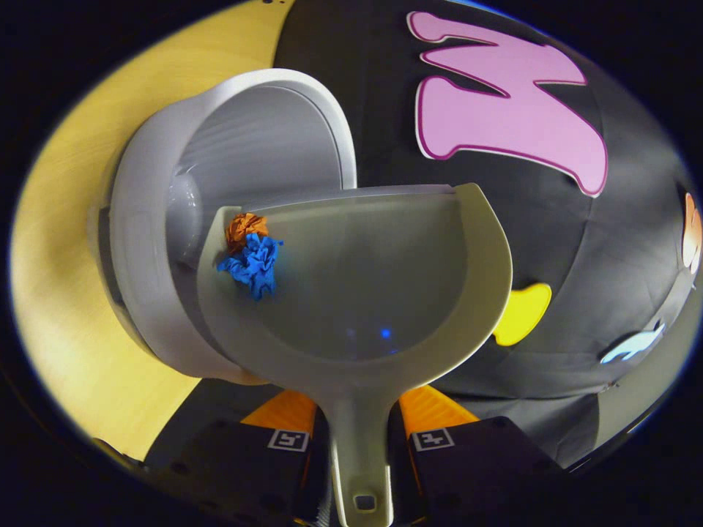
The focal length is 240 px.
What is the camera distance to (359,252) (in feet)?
0.52

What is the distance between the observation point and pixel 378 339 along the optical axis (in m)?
0.14

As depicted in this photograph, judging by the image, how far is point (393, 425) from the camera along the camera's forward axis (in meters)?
0.07

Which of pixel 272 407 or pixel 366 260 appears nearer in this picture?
pixel 272 407

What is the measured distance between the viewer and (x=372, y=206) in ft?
0.54

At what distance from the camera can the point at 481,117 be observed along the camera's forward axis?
0.25m

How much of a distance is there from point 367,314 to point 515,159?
14.00 inches

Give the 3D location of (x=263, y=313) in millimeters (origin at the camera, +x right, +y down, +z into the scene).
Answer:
(-61, 39, 150)

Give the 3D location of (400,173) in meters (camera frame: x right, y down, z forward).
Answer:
(0.082, -0.171, 0.362)

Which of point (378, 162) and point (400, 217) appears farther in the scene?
point (378, 162)

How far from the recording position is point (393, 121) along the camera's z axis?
0.32 meters

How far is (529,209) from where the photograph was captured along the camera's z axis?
296 mm

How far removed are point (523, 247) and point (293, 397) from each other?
418 millimetres

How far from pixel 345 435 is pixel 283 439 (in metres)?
0.03

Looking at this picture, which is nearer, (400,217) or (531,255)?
(400,217)

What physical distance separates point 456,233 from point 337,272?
0.09 metres

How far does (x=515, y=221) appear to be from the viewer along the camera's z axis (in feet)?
1.04

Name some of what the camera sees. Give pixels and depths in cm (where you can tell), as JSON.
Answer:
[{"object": "crumpled orange scrap", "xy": [245, 227]}, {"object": "dustpan", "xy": [365, 292], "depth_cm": 15.4}, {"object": "ribbed grey bin", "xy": [240, 146]}]
